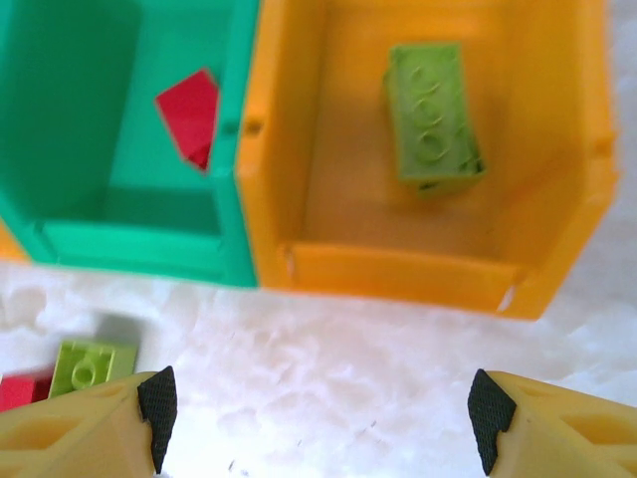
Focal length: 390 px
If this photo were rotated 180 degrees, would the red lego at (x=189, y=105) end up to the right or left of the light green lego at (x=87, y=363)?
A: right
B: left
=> B: left
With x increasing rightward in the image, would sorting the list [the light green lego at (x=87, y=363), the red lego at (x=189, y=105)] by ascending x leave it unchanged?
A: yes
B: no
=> A: yes
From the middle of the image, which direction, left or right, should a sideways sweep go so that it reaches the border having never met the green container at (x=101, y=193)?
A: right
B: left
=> A: right
